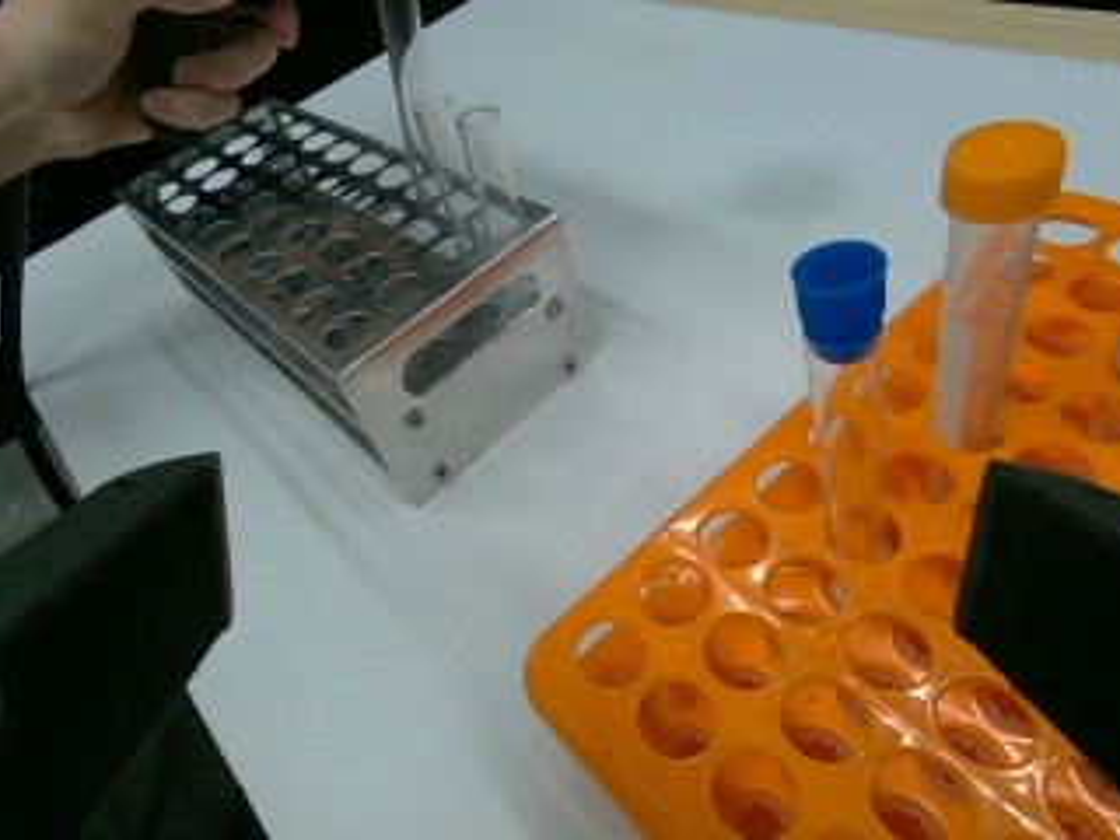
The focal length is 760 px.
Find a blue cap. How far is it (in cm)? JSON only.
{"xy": [841, 267], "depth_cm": 14.0}
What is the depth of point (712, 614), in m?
0.19
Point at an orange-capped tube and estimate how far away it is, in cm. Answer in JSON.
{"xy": [1006, 159], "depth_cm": 14.5}
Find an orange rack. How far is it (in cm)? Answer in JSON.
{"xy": [757, 684], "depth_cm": 18.4}
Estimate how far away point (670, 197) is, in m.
0.39
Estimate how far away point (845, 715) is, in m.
0.17
